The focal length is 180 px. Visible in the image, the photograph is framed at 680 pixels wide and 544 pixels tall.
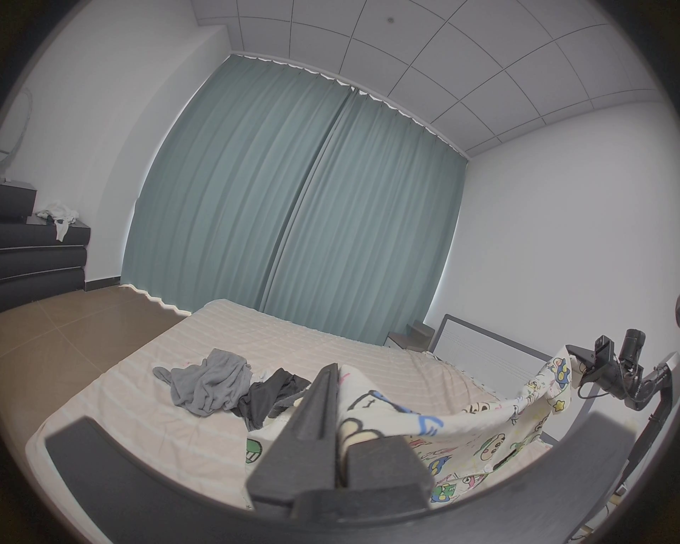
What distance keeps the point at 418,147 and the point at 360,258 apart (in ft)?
4.830

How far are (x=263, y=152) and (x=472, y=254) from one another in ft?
7.318

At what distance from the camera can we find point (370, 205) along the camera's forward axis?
5.561ft

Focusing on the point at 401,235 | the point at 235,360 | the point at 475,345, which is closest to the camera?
the point at 235,360

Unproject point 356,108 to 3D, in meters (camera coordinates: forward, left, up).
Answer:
(1.550, -0.180, 1.747)

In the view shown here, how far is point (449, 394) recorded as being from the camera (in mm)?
843

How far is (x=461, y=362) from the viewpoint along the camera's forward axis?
4.213ft

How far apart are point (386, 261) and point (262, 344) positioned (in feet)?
4.448

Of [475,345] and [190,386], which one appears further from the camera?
[475,345]

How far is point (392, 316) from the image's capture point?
6.194 feet

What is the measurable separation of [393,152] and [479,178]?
1.097 metres

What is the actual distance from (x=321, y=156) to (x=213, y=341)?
166.4cm

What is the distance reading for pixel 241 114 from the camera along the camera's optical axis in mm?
1303

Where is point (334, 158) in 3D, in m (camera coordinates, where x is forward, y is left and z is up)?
(1.570, 0.045, 1.080)

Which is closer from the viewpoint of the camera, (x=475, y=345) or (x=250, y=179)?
(x=475, y=345)

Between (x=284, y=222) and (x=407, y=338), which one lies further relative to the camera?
(x=407, y=338)

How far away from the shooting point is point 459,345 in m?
1.375

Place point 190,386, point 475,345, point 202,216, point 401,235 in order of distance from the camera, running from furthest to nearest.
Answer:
1. point 401,235
2. point 202,216
3. point 475,345
4. point 190,386

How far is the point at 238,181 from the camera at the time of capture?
1.401 meters

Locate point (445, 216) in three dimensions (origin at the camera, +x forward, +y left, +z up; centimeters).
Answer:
(189.9, -123.2, 64.8)

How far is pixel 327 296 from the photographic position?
5.577 ft

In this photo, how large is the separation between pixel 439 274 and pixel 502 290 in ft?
2.629

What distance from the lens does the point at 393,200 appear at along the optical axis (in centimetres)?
174.1
